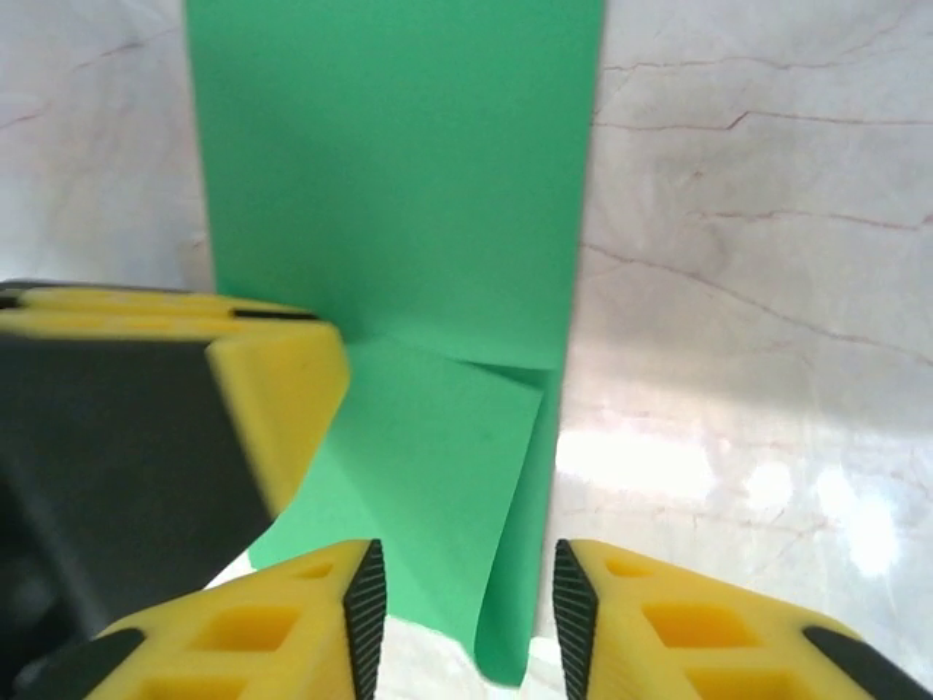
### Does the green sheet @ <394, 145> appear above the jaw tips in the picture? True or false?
True.

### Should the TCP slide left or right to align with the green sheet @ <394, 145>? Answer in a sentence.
To center on the green sheet @ <394, 145>, the arm must translate left.

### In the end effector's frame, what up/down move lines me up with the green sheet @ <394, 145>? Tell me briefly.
It's 5.8 cm up.

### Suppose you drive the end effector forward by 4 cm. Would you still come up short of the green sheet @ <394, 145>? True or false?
True.

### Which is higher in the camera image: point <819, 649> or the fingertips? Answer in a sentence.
The fingertips are higher in the camera image.

